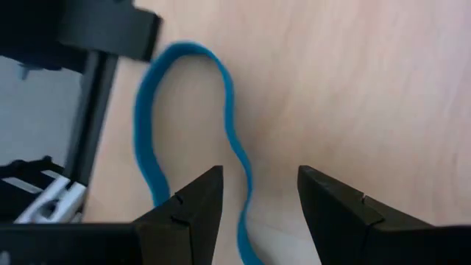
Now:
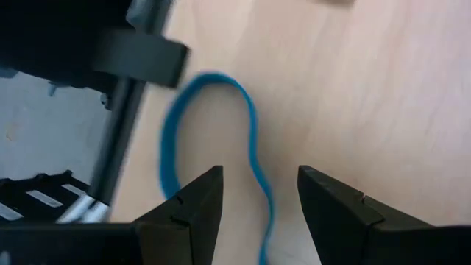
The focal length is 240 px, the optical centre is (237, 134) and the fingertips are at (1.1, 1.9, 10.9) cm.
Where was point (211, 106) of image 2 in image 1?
[187, 80]
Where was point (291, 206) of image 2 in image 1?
[267, 179]
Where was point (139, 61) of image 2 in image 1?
[109, 33]
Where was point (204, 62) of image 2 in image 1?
[178, 33]
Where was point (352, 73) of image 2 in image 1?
[328, 43]
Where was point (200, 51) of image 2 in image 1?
[173, 22]
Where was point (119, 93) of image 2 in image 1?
[90, 68]
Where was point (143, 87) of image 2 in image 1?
[116, 63]
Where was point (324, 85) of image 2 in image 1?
[300, 56]
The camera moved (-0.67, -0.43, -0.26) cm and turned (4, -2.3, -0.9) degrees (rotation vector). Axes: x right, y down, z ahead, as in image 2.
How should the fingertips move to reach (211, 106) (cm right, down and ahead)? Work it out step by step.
In image 1: (187, 80)
Lens distortion: small
With the camera's turn undone = (187, 80) rotated by (-4, 2.3, 0.9) degrees = (198, 97)
Shift in x = 198 - 211 = -13 px
Pixels from centre = 198 - 237 = -39 px
Depth = (focal length * move right - pixels from centre * move ahead) / shift = (240 * (-0.67) - (-39) * (-0.26)) / (-13) = (-160.8 - 10.14) / (-13) = -170.94 / (-13) = 13.1 cm
Right of the camera = (x - centre x) * depth / focal length = (211 - 237) * 13.1 / 240 = -1.4 cm
Down from the camera = (y - centre y) * depth / focal length = (106 - 134) * 13.1 / 240 = -1.5 cm
From the fingertips = (right, down, depth) - fingertips = (-1.4, -1.5, 13.1) - (1.1, 1.9, 10.9) = (-2.5, -3.4, 2.2) cm
Is that point where the fingertips would close? no
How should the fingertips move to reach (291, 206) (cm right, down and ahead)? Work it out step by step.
In image 1: (267, 179)
Lens distortion: small
With the camera's turn undone = (267, 179) rotated by (-4, 2.3, 0.9) degrees = (277, 197)
Shift in x = 277 - 291 = -14 px
Pixels from centre = 277 - 237 = 40 px
Depth = (focal length * move right - pixels from centre * move ahead) / shift = (240 * (-0.67) - 40 * (-0.26)) / (-14) = (-160.8 - (-10.4)) / (-14) = -150.4 / (-14) = 10.7 cm
Right of the camera = (x - centre x) * depth / focal length = (291 - 237) * 10.7 / 240 = 2.4 cm
Down from the camera = (y - centre y) * depth / focal length = (206 - 134) * 10.7 / 240 = 3.2 cm
From the fingertips = (right, down, depth) - fingertips = (2.4, 3.2, 10.7) - (1.1, 1.9, 10.9) = (1.3, 1.3, -0.2) cm
Is that point where the fingertips would close? maybe
